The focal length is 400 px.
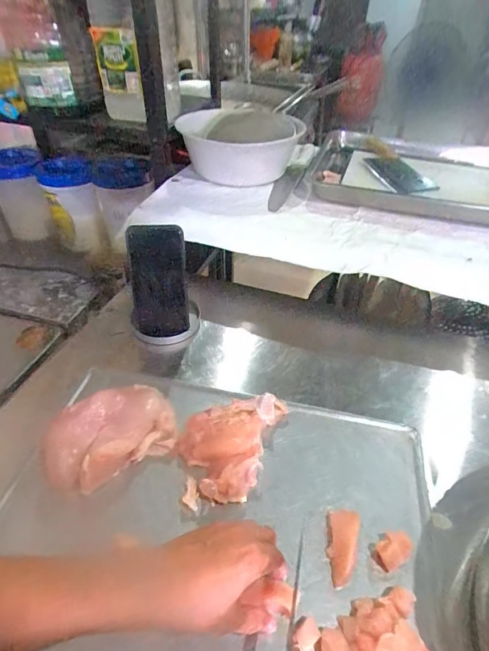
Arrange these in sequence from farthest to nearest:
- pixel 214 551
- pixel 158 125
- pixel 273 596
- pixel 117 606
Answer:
1. pixel 158 125
2. pixel 273 596
3. pixel 214 551
4. pixel 117 606

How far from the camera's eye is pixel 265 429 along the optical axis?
49.7 cm

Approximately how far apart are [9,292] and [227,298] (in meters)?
0.423

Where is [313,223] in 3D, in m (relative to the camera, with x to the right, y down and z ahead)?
(0.123, -0.184, 0.716)

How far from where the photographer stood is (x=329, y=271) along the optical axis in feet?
2.095

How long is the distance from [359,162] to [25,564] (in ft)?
3.165

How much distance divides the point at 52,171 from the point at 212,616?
1329 mm

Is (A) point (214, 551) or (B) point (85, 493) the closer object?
(A) point (214, 551)

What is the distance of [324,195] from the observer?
2.587ft

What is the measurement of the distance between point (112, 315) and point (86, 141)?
2.080 feet

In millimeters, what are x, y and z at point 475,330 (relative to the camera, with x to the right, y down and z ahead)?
(384, 9, 662)

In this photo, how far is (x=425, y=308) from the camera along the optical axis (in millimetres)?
650

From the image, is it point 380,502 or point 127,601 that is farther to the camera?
point 380,502

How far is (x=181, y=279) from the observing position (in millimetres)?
646

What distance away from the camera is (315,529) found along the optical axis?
41.7cm

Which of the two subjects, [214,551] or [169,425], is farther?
[169,425]

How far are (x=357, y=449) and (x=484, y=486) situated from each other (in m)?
0.147

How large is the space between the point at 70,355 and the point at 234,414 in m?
0.298

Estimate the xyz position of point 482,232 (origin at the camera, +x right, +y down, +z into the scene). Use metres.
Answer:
(0.427, -0.167, 0.713)

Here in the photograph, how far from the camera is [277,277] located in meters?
0.677

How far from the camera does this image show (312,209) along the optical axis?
76.4 centimetres

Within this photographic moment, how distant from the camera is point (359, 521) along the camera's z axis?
417 mm

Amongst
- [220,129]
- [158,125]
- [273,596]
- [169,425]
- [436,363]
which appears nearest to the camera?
[273,596]
